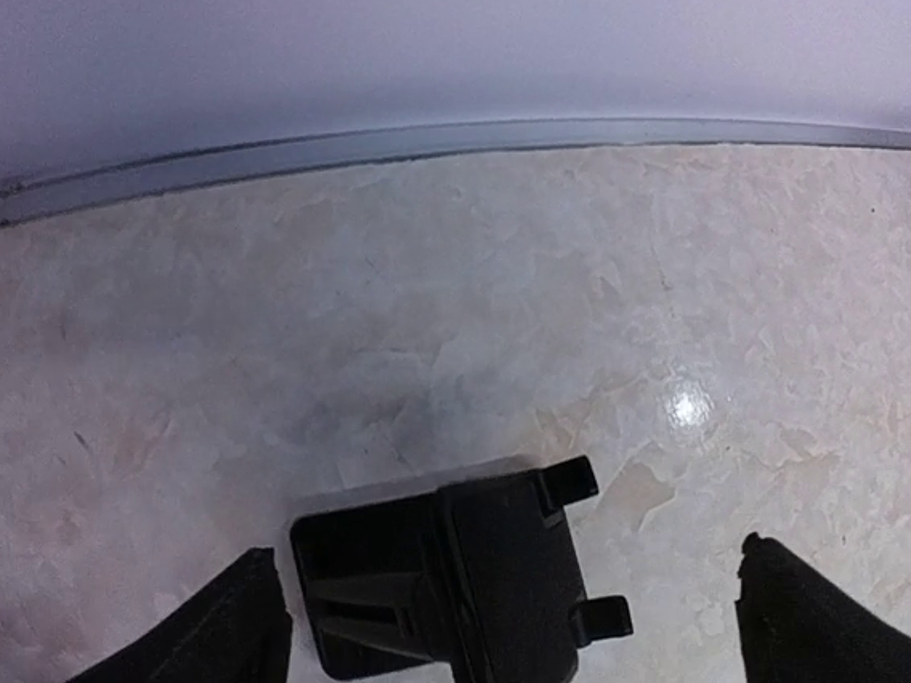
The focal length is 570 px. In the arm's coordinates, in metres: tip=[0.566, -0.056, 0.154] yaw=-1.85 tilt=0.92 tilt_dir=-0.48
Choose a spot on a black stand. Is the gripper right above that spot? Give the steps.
Black stand: at (461, 573)
Spot straight below the gripper: (474, 574)
Offset right in the image ≈ -0.003 m
Offset up in the image ≈ 0.000 m
Image right, in the arm's axes = (cos(yaw), sin(yaw)) = (cos(-1.85), sin(-1.85)) = (-0.276, -0.961)
Image up, in the arm's axes = (-sin(yaw), cos(yaw)) = (0.961, -0.276)
Move = offset right × image right + offset up × image up = -0.003 × (-0.276, -0.961) + 0.000 × (0.961, -0.276) = (0.001, 0.003) m
New position = tip + move = (0.566, -0.056) + (0.001, 0.003) = (0.567, -0.053) m
Length of the move = √(0.001² + 0.003²) = 0.003 m
Lined up (within 0.02 m)? 0.003 < 0.02, so yes
